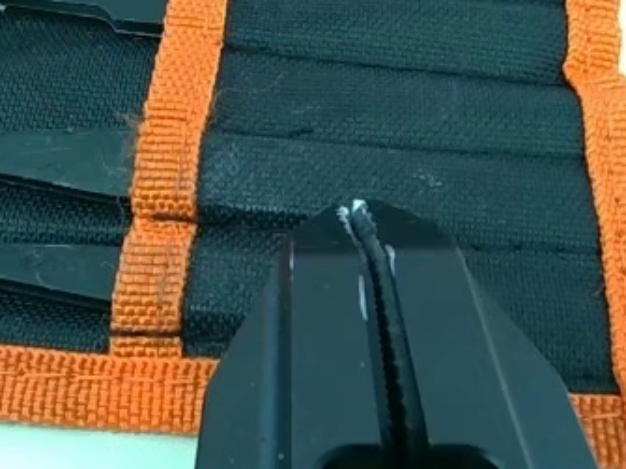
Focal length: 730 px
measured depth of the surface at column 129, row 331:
3.8 inches
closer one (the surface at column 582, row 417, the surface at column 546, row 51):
the surface at column 582, row 417
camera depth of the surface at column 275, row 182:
4.2 inches
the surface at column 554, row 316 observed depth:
4.0 inches
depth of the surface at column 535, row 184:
4.3 inches
